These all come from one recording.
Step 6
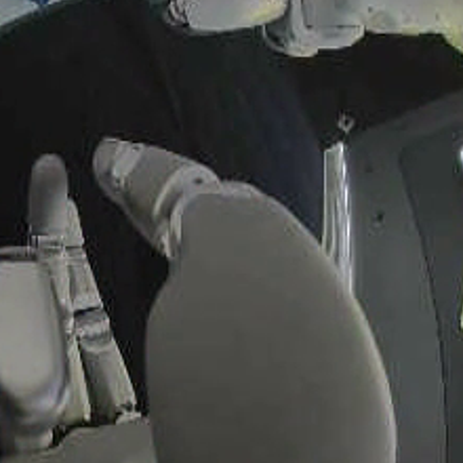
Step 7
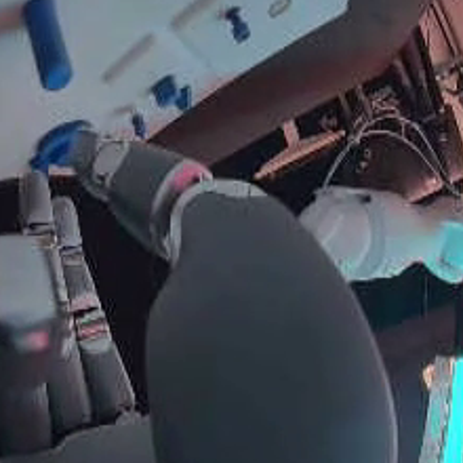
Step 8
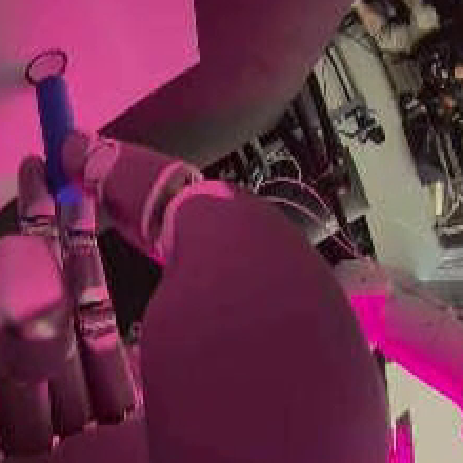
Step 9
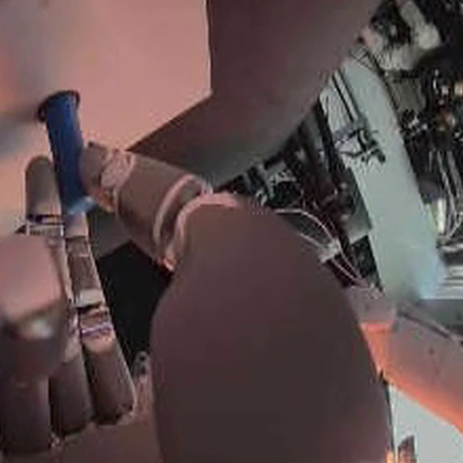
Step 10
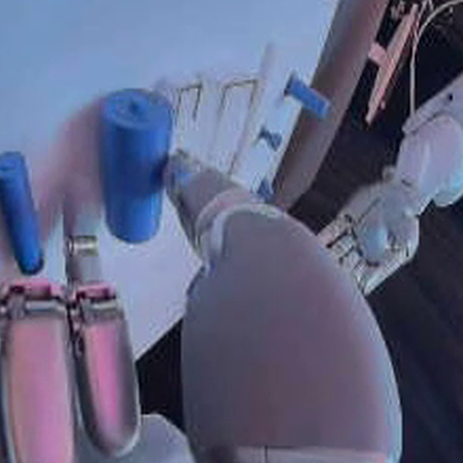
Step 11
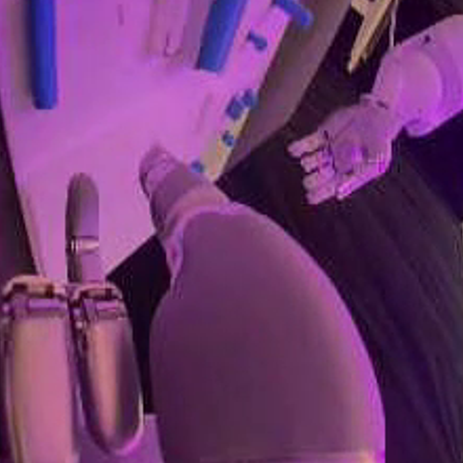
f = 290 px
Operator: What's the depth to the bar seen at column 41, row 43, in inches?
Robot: ~3.8 inches.
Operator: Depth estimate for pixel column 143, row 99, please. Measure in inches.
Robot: ~8.5 inches.
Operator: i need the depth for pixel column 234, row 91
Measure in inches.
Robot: ~14.2 inches.
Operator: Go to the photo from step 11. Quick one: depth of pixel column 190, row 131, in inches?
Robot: ~13.0 inches.
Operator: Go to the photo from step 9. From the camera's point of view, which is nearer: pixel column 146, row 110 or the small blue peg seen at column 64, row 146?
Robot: The small blue peg seen at column 64, row 146.
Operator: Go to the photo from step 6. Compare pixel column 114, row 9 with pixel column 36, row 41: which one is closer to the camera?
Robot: Pixel column 36, row 41.
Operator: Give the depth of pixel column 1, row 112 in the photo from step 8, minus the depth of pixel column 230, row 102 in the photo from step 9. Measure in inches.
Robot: -6.2 inches.
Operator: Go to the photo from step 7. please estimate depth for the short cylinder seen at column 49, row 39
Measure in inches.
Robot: ~3.9 inches.
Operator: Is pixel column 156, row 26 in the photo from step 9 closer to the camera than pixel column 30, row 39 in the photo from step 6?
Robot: Yes.
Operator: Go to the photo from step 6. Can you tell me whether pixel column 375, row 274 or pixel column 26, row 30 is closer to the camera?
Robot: Pixel column 26, row 30.
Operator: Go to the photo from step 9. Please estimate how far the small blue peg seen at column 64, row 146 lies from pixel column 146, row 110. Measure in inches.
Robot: ~3.6 inches.
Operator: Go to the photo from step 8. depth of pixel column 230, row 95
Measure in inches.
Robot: ~13.5 inches.
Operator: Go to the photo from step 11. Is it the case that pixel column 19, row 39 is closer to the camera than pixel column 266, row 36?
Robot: Yes.
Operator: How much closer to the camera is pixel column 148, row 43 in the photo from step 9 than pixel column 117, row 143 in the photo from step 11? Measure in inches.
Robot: 3.5 inches.
